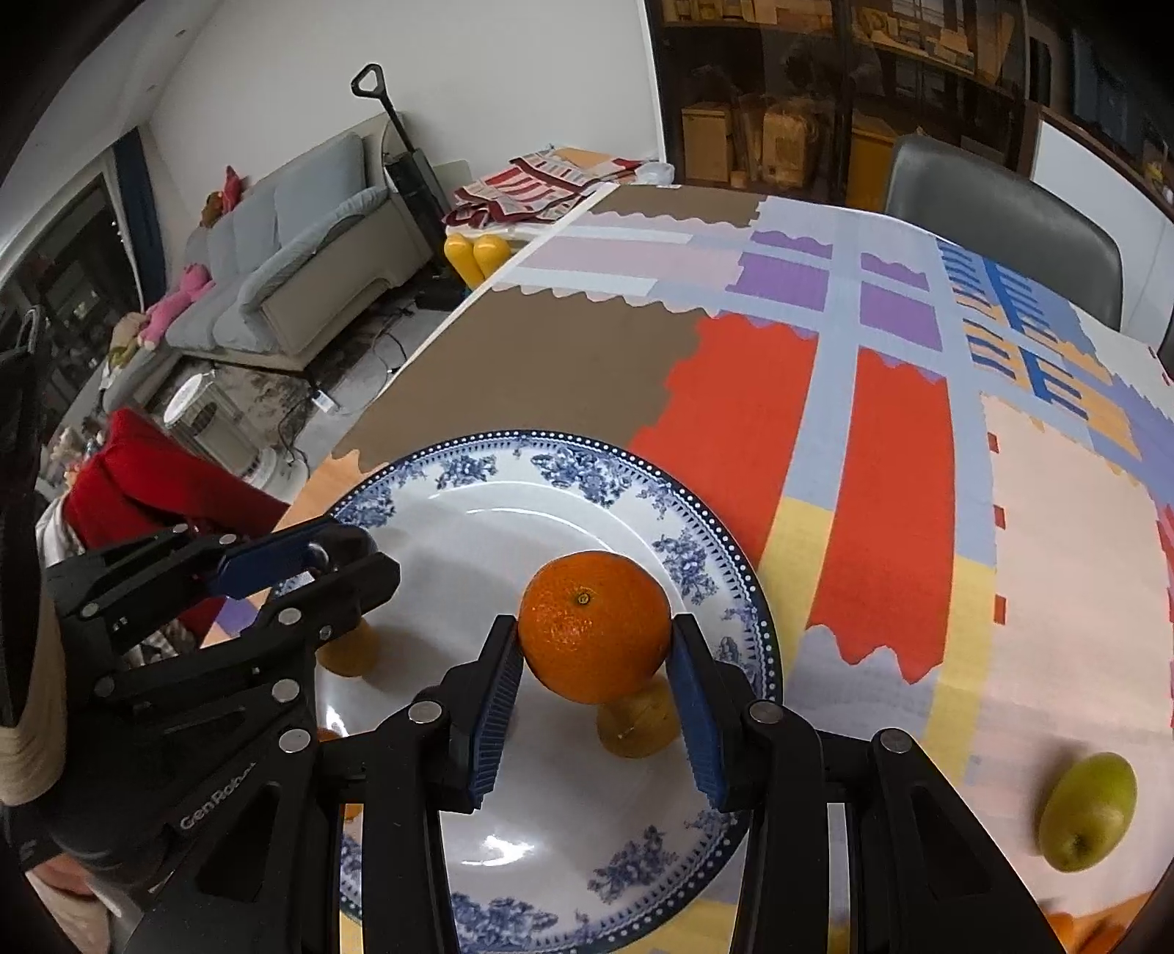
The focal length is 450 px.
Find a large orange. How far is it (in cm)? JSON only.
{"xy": [595, 635], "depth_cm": 9.9}
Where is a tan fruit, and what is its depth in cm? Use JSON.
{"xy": [349, 654], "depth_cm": 14.8}
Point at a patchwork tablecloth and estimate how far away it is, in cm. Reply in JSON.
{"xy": [881, 456], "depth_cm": 18.2}
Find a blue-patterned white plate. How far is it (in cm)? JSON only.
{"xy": [514, 459], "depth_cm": 19.9}
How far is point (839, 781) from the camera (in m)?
0.06
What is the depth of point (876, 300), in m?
0.25
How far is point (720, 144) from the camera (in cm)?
82.1
